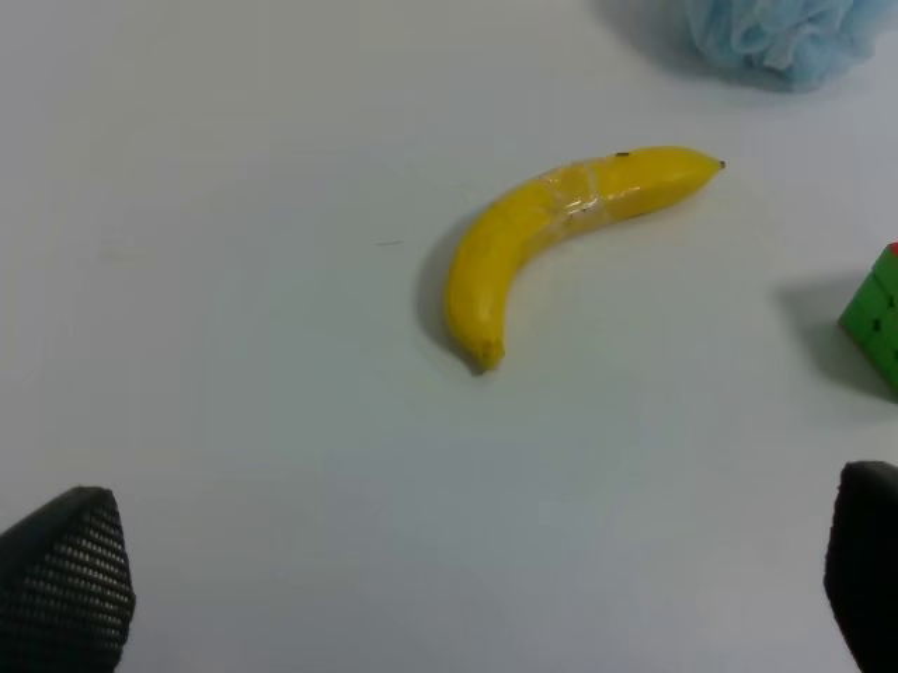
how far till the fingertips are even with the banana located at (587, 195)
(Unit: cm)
around 34.0 cm

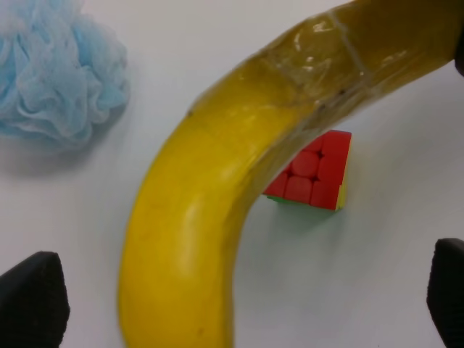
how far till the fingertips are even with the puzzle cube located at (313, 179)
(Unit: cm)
around 18.0 cm

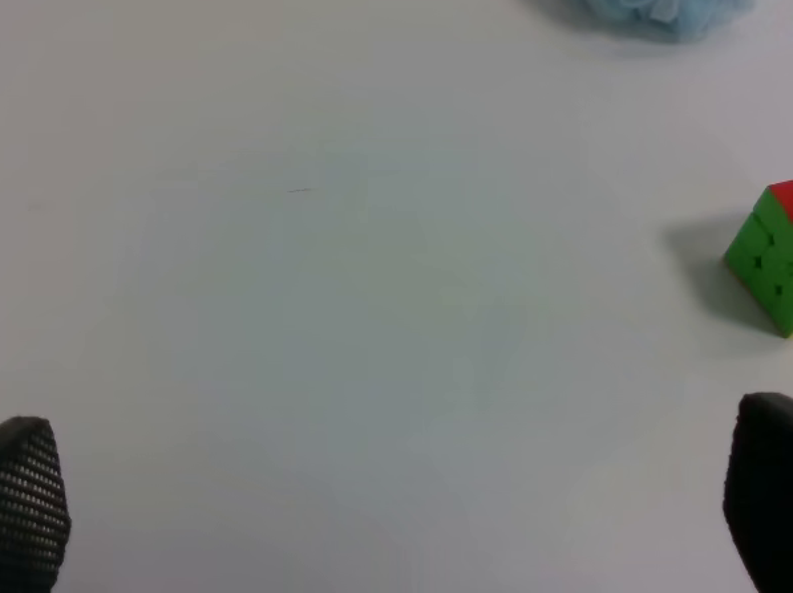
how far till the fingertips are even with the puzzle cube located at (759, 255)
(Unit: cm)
around 28.1 cm

